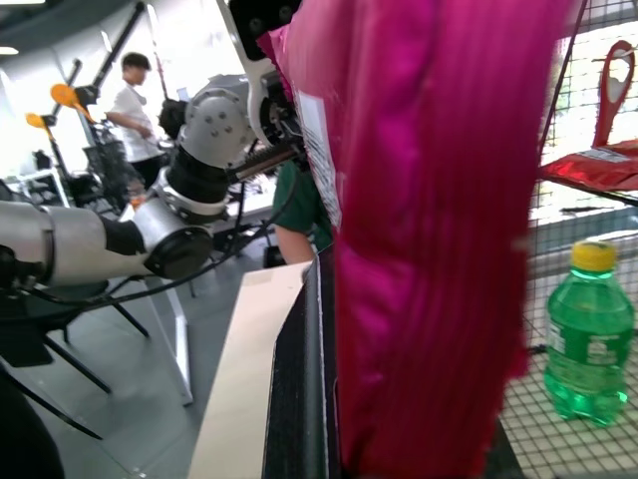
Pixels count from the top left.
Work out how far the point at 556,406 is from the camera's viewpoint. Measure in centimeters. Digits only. 35.1
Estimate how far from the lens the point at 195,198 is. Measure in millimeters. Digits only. 358
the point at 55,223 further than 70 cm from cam No.
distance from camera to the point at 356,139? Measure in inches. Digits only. 2.6
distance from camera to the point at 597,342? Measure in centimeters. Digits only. 30.2
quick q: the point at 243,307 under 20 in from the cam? No.
